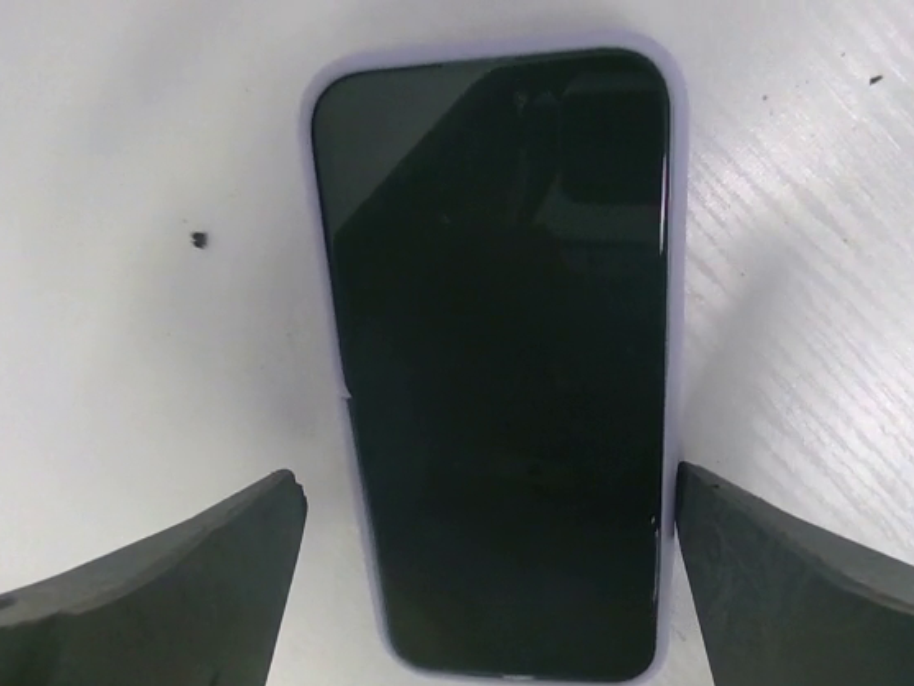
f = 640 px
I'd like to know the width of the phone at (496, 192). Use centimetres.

7.1

